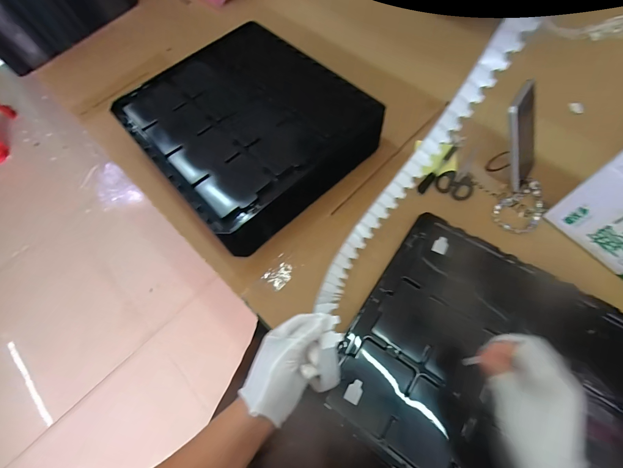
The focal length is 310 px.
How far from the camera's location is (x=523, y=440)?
0.280 meters

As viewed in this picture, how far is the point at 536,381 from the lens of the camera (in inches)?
11.30

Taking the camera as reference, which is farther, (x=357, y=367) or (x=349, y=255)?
(x=349, y=255)

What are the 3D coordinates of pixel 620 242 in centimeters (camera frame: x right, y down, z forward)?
(43.5, 1.1, 42.9)

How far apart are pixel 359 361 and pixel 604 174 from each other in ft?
1.330

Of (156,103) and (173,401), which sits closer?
(156,103)

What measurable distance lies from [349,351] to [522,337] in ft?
0.673

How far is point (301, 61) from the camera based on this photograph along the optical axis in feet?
1.906

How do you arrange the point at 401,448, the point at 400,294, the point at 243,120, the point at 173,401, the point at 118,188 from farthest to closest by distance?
the point at 118,188
the point at 173,401
the point at 243,120
the point at 400,294
the point at 401,448

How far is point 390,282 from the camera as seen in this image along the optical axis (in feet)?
1.520

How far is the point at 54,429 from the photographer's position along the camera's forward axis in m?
1.078

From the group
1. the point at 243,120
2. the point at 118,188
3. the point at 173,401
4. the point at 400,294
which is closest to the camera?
the point at 400,294

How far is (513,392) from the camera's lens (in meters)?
0.295

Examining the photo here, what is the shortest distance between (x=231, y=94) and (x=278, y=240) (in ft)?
0.898

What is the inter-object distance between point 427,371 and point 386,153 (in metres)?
0.384

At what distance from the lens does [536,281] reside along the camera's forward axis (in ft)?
1.456

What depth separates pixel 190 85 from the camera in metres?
0.562

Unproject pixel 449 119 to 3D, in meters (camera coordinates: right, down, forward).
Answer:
(0.184, -0.152, 0.406)

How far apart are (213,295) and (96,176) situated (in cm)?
85.6

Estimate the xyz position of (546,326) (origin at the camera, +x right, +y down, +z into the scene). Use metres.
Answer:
(0.330, 0.129, 0.429)

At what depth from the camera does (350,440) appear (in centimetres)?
37.5

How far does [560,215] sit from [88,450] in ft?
5.082

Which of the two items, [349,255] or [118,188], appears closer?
[349,255]
